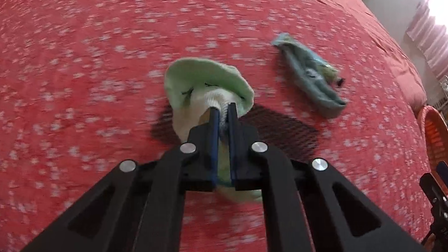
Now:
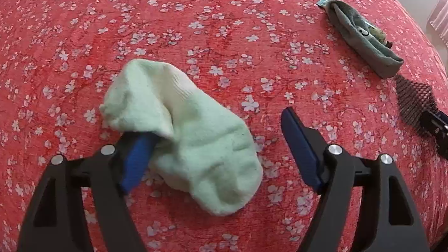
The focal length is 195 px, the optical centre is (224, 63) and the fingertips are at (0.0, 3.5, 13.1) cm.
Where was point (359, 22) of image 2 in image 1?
[308, 63]
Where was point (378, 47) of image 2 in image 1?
[323, 90]
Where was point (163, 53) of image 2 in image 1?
[127, 100]
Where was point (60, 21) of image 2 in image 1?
[41, 59]
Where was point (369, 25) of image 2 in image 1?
[320, 63]
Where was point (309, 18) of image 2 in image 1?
[260, 61]
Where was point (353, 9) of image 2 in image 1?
[304, 50]
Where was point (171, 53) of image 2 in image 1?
[134, 100]
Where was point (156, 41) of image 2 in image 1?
[122, 89]
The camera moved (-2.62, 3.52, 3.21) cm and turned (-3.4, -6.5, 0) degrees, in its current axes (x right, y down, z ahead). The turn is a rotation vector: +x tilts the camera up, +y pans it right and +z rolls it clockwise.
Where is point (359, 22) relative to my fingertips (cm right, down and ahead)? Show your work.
In image 1: (308, 63)
Lens distortion: too large to triangulate
Estimated depth: about 18.7 cm
Right of the camera: about 15.9 cm
Down from the camera: about -4.9 cm
Offset = (right, down, depth) - fingertips = (15.9, -4.9, 18.7) - (0.0, 3.5, 13.1) = (15.9, -8.4, 5.6) cm
Between the fingers? no
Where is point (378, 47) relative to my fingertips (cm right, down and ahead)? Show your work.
In image 1: (323, 90)
Lens distortion: too large to triangulate
Estimated depth: about 16.3 cm
Right of the camera: about 16.8 cm
Down from the camera: about -1.8 cm
Offset = (right, down, depth) - fingertips = (16.8, -1.8, 16.3) - (0.0, 3.5, 13.1) = (16.8, -5.3, 3.2) cm
Between the fingers? no
